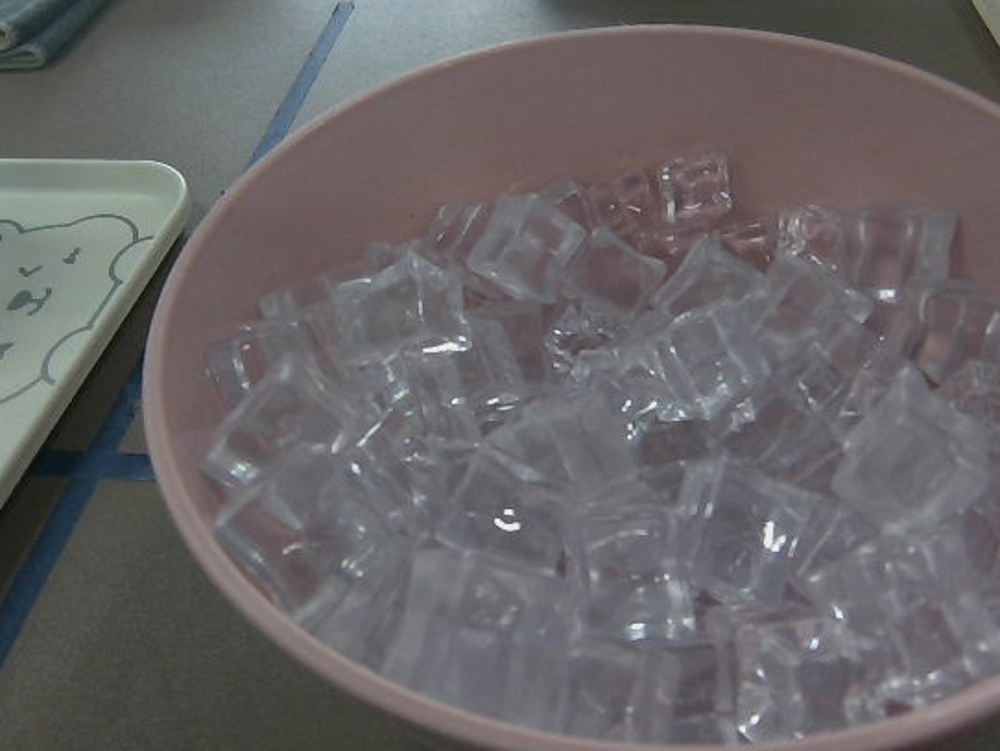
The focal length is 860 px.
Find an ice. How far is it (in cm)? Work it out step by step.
Pixel: (526, 244)
Endpoints: (488, 226), (566, 268)
Span in the image = sqrt((566 - 488)^2 + (268 - 226)^2) = 89 px
Actual span: about 2.6 cm
Depth = focal length * actual span / span in the image = 860 * 2.6 / 89 = 25.1 cm
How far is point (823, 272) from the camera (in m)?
0.221
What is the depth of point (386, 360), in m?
0.211
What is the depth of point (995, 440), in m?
0.186
